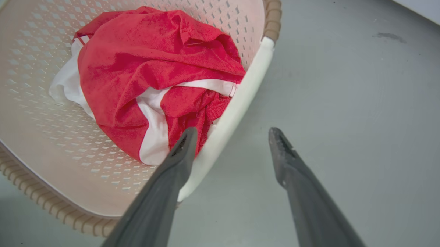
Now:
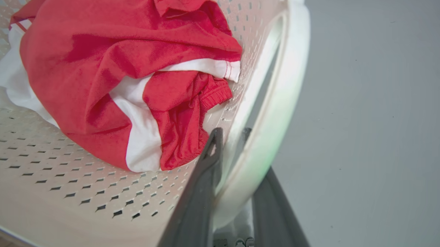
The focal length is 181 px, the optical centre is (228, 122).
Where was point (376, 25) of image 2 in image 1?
out of view
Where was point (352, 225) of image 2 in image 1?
out of view
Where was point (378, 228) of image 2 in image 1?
out of view
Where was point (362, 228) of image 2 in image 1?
out of view
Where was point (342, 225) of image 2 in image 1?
out of view
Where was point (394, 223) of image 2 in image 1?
out of view
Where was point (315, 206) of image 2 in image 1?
out of view
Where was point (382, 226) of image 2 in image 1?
out of view
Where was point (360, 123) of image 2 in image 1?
out of view
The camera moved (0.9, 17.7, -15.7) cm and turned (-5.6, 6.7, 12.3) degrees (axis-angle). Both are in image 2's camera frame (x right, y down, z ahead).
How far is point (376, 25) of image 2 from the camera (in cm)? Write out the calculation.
Same point in image 1: out of view, so can't triangulate
Depth ≈ 38.6 cm
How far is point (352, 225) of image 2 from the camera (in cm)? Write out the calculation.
Same point in image 1: out of view, so can't triangulate
Depth ≈ 34.1 cm
